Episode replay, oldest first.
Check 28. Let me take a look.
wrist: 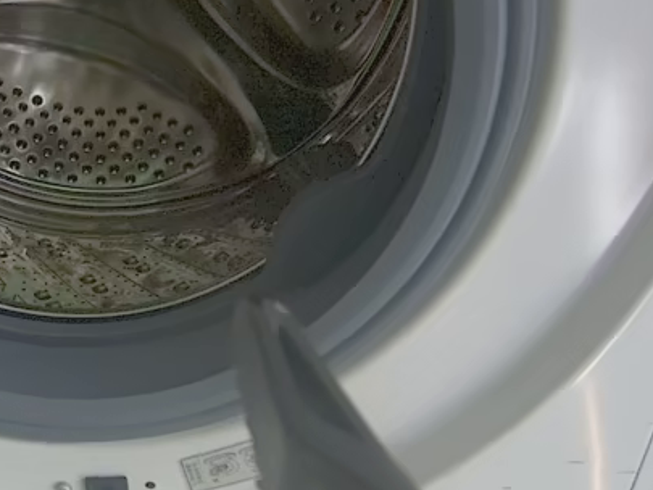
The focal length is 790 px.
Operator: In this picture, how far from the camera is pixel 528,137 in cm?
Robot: About 33.8 cm.
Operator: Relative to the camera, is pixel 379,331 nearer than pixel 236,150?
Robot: Yes.
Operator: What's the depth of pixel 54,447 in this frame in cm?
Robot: About 38.1 cm.
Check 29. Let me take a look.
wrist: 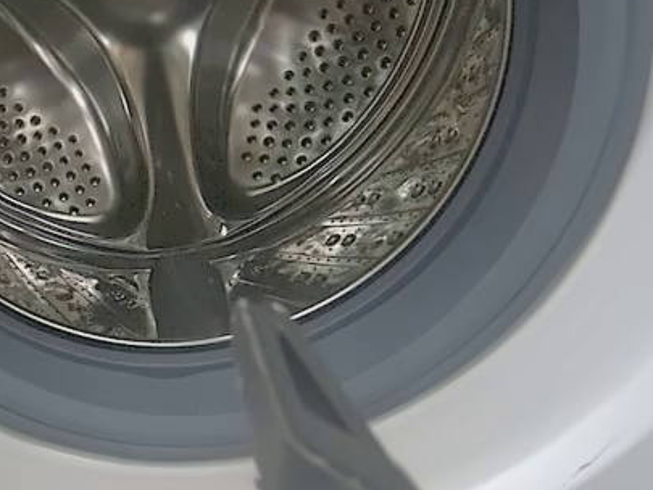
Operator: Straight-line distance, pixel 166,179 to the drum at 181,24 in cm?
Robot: About 14.1 cm.
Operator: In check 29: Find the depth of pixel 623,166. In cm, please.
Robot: About 37.3 cm.
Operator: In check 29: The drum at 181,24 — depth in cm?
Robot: About 66.7 cm.
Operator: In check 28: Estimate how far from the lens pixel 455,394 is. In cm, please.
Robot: About 39.4 cm.
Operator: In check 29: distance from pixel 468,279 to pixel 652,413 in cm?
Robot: About 10.5 cm.
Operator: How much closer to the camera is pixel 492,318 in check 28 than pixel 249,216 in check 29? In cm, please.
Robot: 39.1 cm.
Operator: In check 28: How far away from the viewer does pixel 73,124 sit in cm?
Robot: About 69.4 cm.
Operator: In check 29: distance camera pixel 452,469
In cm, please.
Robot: About 43.3 cm.
